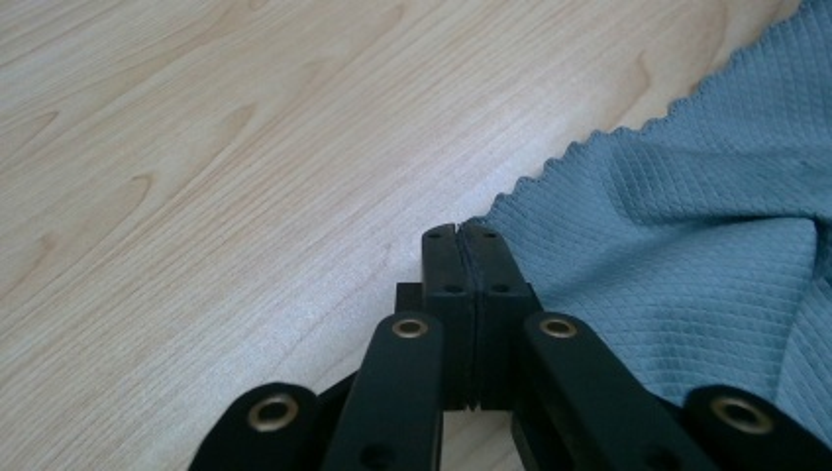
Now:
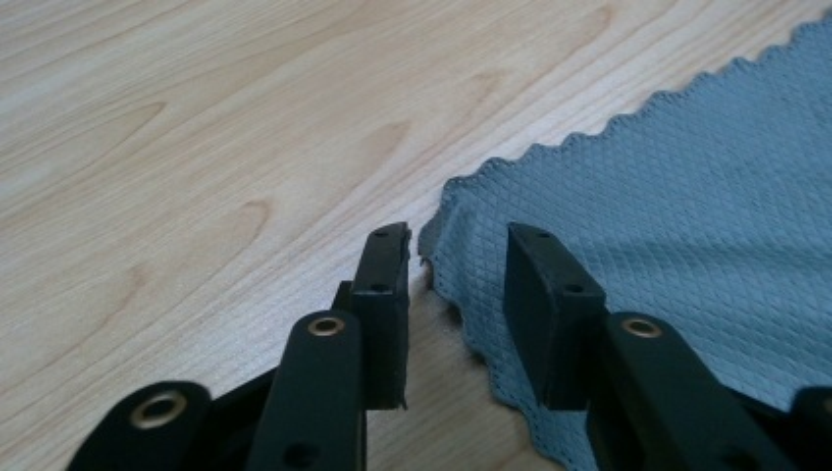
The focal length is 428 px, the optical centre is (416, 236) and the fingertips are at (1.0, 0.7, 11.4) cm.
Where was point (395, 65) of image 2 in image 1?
[245, 63]
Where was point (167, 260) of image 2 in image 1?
[70, 227]
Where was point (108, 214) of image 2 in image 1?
[17, 202]
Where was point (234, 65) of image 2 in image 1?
[115, 77]
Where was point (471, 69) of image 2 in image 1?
[303, 59]
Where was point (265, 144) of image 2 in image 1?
[145, 133]
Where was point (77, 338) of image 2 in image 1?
[1, 294]
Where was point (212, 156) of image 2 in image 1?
[102, 147]
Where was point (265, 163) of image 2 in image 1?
[146, 147]
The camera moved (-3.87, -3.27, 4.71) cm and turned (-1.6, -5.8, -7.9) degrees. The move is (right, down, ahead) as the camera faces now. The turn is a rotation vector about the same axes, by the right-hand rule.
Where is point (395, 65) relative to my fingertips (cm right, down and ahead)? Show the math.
In image 1: (245, 63)
Lens distortion: small
Corrected for the turn = (245, 63) rotated by (1.6, 5.8, 7.9) degrees = (317, 36)
Shift in x = 317 - 395 = -78 px
Pixels from centre = 317 - 416 = -99 px
Depth = (focal length · move right - pixels from centre · move ahead) / shift = (428 · (-3.87) - (-99) · 4.71) / (-78) = (-1656.36 - (-466.29)) / (-78) = -1190.07 / (-78) = 15.3 cm
Right of the camera = (x - centre x) · depth / focal length = (395 - 416) · 15.3 / 428 = -0.8 cm
Down from the camera = (y - centre y) · depth / focal length = (65 - 236) · 15.3 / 428 = -6.1 cm
From the fingertips = (right, down, depth) - fingertips = (-0.8, -6.1, 15.3) - (1.0, 0.7, 11.4) = (-1.8, -6.8, 3.9) cm
Between the fingers? no
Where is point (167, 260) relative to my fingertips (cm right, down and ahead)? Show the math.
In image 1: (70, 227)
Lens distortion: small
Corrected for the turn = (70, 227) rotated by (1.6, 5.8, 7.9) degrees = (140, 175)
Shift in y = 175 - 260 = -85 px
Pixels from centre = 175 - 236 = -61 px
Depth = (focal length · move down - pixels from centre · move ahead) / shift = (428 · (-3.27) - (-61) · 4.71) / (-85) = (-1399.56 - (-287.31)) / (-85) = -1112.25 / (-85) = 13.1 cm
Right of the camera = (x - centre x) · depth / focal length = (167 - 416) · 13.1 / 428 = -7.6 cm
Down from the camera = (y - centre y) · depth / focal length = (260 - 236) · 13.1 / 428 = 0.7 cm
From the fingertips = (right, down, depth) - fingertips = (-7.6, 0.7, 13.1) - (1.0, 0.7, 11.4) = (-8.6, 0.0, 1.7) cm
Between the fingers? no
